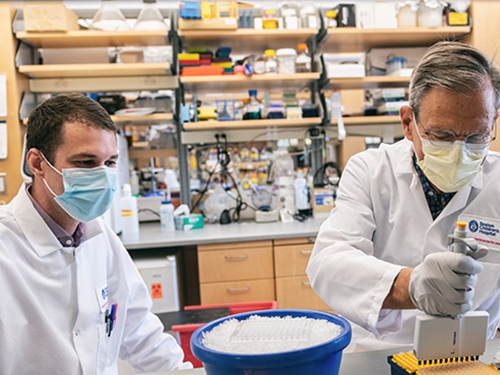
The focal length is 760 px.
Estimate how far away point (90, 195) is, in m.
1.582
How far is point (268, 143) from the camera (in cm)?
328.5
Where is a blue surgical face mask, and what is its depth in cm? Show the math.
Location: (85, 191)
Edge pixels: (46, 188), (114, 191)
Size in pixels = sqrt((114 - 46)^2 + (191 - 188)^2) = 68 px
True size: about 14.2 cm
Distance = focal length * true size / size in pixels = 760 * 14.2 / 68 = 158.7 cm
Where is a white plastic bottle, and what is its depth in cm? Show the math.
Location: (128, 215)
Edge pixels: (126, 183), (130, 239)
Size in pixels = sqrt((130 - 126)^2 + (239 - 183)^2) = 56 px
True size: about 20.9 cm
Distance = focal length * true size / size in pixels = 760 * 20.9 / 56 = 283.6 cm
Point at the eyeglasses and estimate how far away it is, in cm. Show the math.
Location: (467, 139)
Edge pixels: (424, 134), (495, 138)
Size in pixels = sqrt((495 - 424)^2 + (138 - 134)^2) = 71 px
True size: about 13.9 cm
Distance = focal length * true size / size in pixels = 760 * 13.9 / 71 = 148.8 cm
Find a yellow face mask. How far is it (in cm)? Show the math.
Location: (451, 162)
Edge pixels: (419, 160), (481, 165)
Size in pixels = sqrt((481 - 419)^2 + (165 - 160)^2) = 62 px
True size: about 12.4 cm
Distance = focal length * true size / size in pixels = 760 * 12.4 / 62 = 152.0 cm
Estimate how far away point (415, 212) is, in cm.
159.3
